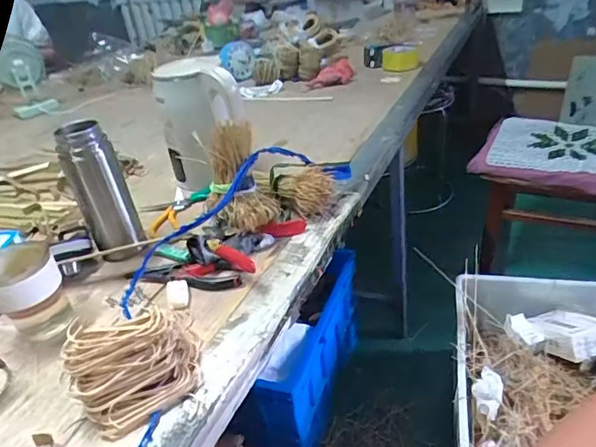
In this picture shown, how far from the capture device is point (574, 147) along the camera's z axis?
1.595m

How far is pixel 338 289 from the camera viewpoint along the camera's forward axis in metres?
1.210

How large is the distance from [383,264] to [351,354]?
0.286 meters

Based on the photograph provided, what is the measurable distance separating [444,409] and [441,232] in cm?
64.0

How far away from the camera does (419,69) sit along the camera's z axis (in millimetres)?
1564

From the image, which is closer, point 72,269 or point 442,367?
point 72,269

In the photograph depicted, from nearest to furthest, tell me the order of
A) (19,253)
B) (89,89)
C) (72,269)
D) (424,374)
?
(19,253)
(72,269)
(424,374)
(89,89)

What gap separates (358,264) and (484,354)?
1.476 ft

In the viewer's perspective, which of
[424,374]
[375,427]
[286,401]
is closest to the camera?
[286,401]

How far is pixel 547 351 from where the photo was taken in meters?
1.062

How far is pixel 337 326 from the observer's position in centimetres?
118.6

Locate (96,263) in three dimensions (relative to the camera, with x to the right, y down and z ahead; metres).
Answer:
(-0.312, 0.063, 0.723)

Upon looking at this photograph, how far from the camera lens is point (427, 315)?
1.405 metres

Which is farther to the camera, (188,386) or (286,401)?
(286,401)

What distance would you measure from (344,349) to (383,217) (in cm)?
37.3

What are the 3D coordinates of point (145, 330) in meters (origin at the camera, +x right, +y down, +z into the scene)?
(-0.160, 0.112, 0.485)

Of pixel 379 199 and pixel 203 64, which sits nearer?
pixel 203 64

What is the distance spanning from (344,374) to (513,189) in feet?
2.528

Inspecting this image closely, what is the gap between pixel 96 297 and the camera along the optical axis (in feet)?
2.151

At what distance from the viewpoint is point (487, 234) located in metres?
1.647

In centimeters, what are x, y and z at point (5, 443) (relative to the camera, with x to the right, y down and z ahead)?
(-30.5, 22.9, 48.2)

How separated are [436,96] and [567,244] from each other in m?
0.761

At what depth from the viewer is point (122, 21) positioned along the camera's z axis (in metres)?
2.216
